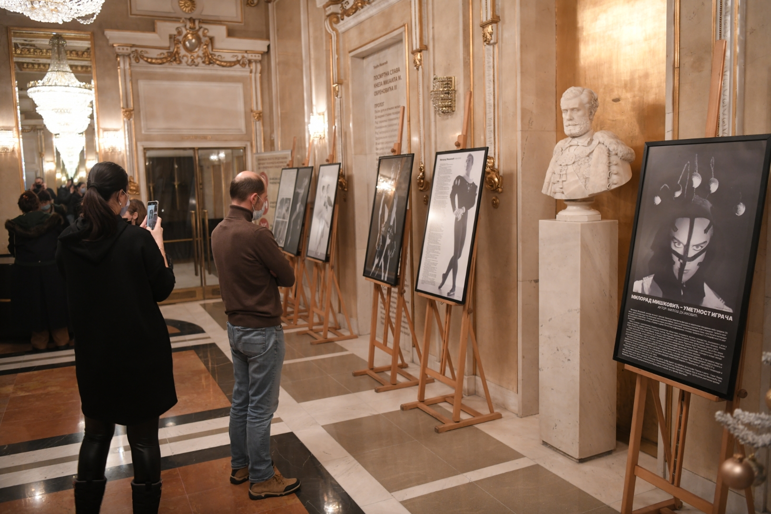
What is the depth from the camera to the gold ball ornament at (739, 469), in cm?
157.2
